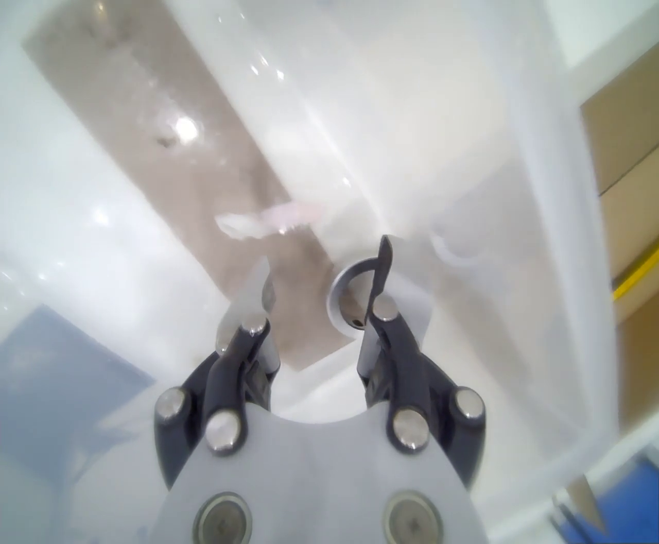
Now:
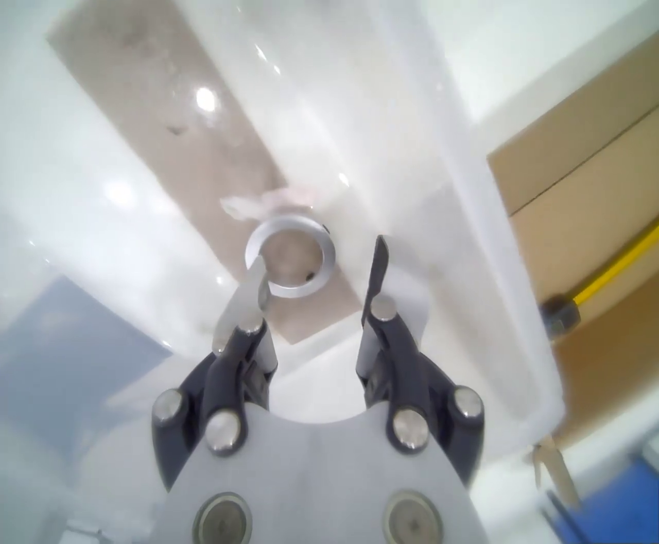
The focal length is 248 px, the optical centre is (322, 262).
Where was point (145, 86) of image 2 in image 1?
[131, 95]
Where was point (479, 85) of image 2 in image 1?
[493, 90]
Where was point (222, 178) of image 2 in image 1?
[217, 194]
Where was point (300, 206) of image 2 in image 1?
[304, 224]
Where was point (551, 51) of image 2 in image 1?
[565, 55]
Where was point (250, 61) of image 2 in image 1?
[248, 66]
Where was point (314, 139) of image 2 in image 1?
[319, 150]
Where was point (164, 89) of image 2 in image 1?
[152, 98]
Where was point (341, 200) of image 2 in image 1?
[349, 215]
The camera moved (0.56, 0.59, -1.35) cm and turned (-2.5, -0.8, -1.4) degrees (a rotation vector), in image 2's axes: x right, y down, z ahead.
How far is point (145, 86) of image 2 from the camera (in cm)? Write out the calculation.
Match in image 1: (131, 95)
Lens distortion: too large to triangulate
Depth ≈ 11.1 cm
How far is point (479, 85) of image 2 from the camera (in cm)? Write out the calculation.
Match in image 1: (493, 90)
Lens distortion: too large to triangulate
Depth ≈ 12.5 cm
